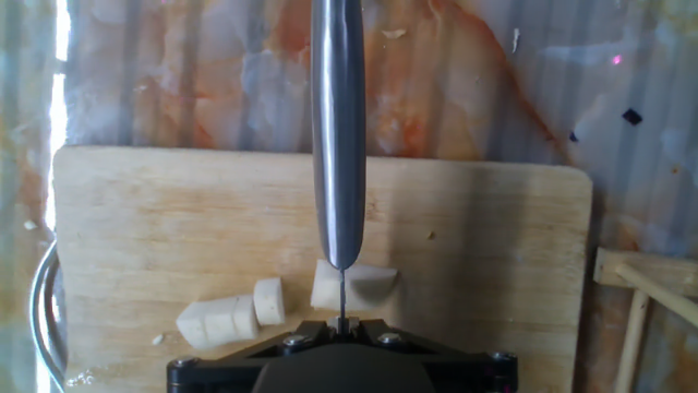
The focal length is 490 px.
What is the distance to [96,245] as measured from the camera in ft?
1.038

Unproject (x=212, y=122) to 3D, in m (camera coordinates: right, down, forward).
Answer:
(-0.091, -0.045, 0.319)

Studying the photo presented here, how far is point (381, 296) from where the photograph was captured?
1.010 feet

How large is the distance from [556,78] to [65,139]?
1.039ft

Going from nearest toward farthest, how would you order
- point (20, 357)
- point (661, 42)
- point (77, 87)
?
point (661, 42), point (77, 87), point (20, 357)

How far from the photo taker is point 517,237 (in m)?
0.298

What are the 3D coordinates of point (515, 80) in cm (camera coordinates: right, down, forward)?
(10.0, -6.9, 30.5)

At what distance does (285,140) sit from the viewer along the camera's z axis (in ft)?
1.042

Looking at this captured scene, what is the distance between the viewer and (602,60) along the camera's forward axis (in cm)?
30.0

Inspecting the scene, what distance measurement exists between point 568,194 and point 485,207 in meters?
0.049

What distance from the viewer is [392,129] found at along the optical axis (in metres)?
0.312

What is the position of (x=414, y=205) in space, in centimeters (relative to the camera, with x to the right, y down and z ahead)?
(3.8, 0.8, 30.0)

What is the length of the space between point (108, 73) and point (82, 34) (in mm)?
29

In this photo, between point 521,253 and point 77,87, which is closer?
point 521,253

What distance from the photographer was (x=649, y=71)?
0.299m

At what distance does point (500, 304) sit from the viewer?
0.304 meters

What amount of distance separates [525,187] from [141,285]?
248 millimetres

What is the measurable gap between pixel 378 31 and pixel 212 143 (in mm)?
128

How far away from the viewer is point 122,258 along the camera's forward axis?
1.038ft

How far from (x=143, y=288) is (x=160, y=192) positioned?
0.064 metres

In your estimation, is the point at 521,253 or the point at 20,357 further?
the point at 20,357

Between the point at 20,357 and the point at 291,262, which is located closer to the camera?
the point at 291,262

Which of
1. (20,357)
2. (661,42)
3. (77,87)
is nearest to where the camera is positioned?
(661,42)
